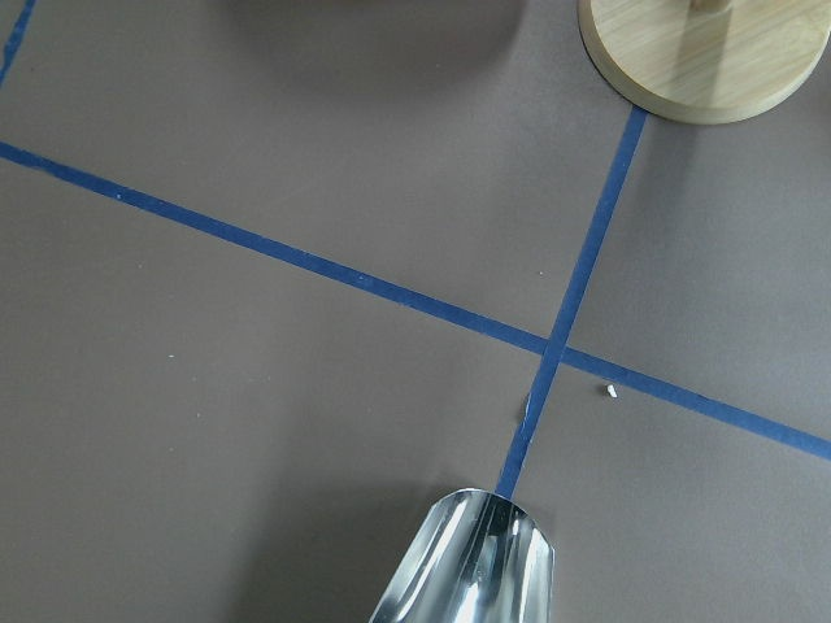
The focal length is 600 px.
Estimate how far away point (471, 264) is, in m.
0.36
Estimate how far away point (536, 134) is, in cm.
36.9
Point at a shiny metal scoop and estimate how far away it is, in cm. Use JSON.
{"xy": [477, 565], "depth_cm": 32.4}
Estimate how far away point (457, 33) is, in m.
0.38
